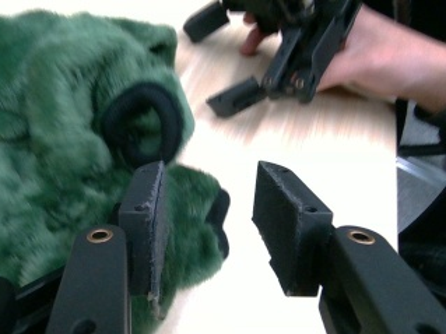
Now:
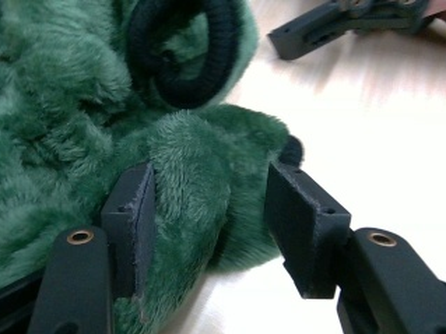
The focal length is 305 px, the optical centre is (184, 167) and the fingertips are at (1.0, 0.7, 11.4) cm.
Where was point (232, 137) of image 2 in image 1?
[181, 189]
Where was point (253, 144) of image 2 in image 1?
[194, 194]
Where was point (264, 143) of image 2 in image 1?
[202, 193]
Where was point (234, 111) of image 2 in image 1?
[181, 170]
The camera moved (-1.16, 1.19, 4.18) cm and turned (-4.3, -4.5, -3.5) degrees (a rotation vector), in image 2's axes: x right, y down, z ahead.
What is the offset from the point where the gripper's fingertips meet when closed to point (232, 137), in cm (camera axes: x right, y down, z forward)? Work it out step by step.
In image 1: (181, 189)
Lens distortion: small
Without the rotation = (181, 189) rotated by (4.3, 4.5, 3.5) degrees = (204, 167)
Shift in y = 167 - 137 = 30 px
Pixels from centre = 167 - 167 = 0 px
Depth = (focal length * move down - pixels from centre * move ahead) / shift = (305 * 1.19 - 0 * 4.18) / 30 = (362.95 - 0) / 30 = 362.95 / 30 = 12.1 cm
Right of the camera = (x - centre x) * depth / focal length = (232 - 184) * 12.1 / 305 = 1.9 cm
Down from the camera = (y - centre y) * depth / focal length = (137 - 167) * 12.1 / 305 = -1.2 cm
From the fingertips = (right, down, depth) - fingertips = (1.9, -1.2, 12.1) - (1.0, 0.7, 11.4) = (0.9, -1.9, 0.7) cm
Would the fingertips close on that exact spot? maybe
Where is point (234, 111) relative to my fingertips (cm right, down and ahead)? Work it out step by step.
In image 1: (181, 170)
Lens distortion: small
Without the rotation = (181, 170) rotated by (4.3, 4.5, 3.5) degrees = (206, 148)
Shift in y = 148 - 111 = 37 px
Pixels from centre = 148 - 167 = -19 px
Depth = (focal length * move down - pixels from centre * move ahead) / shift = (305 * 1.19 - (-19) * 4.18) / 37 = (362.95 - (-79.42)) / 37 = 442.37 / 37 = 12.0 cm
Right of the camera = (x - centre x) * depth / focal length = (234 - 184) * 12.0 / 305 = 2.0 cm
Down from the camera = (y - centre y) * depth / focal length = (111 - 167) * 12.0 / 305 = -2.2 cm
From the fingertips = (right, down, depth) - fingertips = (2.0, -2.2, 12.0) - (1.0, 0.7, 11.4) = (1.0, -2.9, 0.6) cm
Would the fingertips close on that exact spot? no
